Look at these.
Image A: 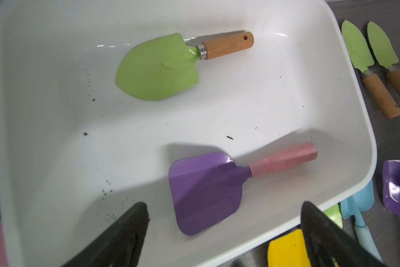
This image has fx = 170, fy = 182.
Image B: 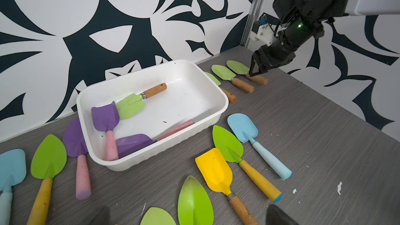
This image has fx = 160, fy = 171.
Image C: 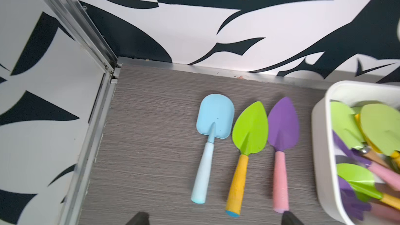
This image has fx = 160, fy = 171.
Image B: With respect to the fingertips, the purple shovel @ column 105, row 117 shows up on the left side of the frame.
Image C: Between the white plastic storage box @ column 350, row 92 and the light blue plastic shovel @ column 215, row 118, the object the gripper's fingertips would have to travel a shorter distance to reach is the light blue plastic shovel.
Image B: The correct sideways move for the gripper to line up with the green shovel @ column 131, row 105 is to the left.
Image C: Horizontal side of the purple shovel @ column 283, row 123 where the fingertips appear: left
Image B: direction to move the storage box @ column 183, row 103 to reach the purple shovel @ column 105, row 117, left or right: left
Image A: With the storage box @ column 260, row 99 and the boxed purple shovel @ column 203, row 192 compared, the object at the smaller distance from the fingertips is the boxed purple shovel.
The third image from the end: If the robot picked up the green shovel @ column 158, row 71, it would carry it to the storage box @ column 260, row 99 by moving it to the right in the frame.
